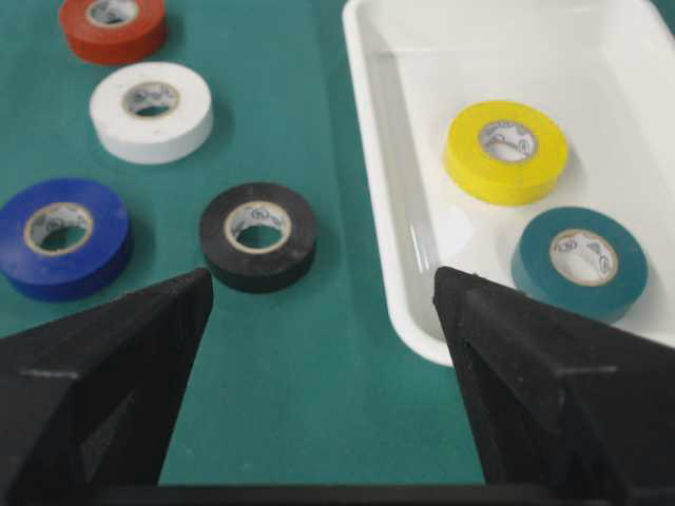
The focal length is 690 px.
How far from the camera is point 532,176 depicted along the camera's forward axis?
1.329ft

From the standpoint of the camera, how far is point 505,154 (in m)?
0.436

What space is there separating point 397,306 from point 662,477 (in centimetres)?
24.9

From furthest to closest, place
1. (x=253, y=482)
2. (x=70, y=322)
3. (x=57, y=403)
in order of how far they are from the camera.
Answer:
(x=253, y=482) → (x=70, y=322) → (x=57, y=403)

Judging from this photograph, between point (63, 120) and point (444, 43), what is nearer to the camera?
point (63, 120)

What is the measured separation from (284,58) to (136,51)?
4.06 inches

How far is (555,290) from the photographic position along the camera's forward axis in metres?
0.361

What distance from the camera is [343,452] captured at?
0.328 meters

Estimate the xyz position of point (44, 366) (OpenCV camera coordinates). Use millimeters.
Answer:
(-39, 14, 92)

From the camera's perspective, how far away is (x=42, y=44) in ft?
1.599

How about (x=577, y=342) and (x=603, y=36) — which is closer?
(x=577, y=342)

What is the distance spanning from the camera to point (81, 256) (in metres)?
0.365

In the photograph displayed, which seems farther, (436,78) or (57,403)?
(436,78)

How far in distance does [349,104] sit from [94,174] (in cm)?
17.2

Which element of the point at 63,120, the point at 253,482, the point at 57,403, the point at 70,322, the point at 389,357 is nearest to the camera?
the point at 57,403

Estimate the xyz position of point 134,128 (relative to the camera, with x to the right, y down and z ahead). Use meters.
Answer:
(-0.122, -0.082, 0.420)

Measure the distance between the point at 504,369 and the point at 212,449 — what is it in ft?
0.796

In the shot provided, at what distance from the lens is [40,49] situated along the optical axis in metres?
0.485

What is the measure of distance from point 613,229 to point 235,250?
211mm

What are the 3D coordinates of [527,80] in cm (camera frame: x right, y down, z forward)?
(13.8, -12.8, 48.3)

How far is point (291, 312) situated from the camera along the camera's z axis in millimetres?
371

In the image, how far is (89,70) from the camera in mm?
475

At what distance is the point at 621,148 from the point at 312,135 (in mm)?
203
